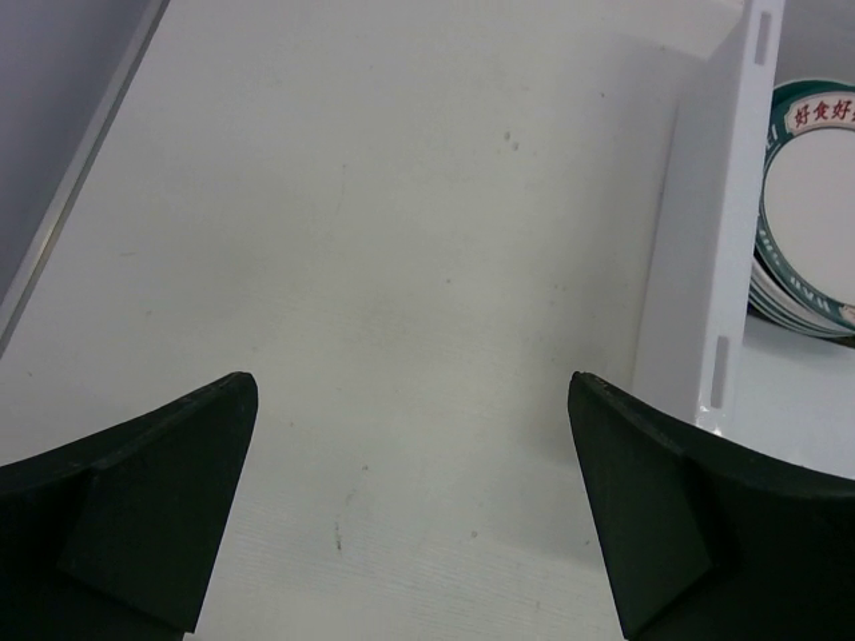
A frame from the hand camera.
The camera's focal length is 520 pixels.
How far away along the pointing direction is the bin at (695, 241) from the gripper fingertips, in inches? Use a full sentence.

The remaining forward travel before the fingers are even with the bin at (695, 241) is 6.1 inches.

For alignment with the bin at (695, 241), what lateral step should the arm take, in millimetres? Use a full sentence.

The sideways correction needed to align the end effector with the bin at (695, 241) is 164 millimetres right.

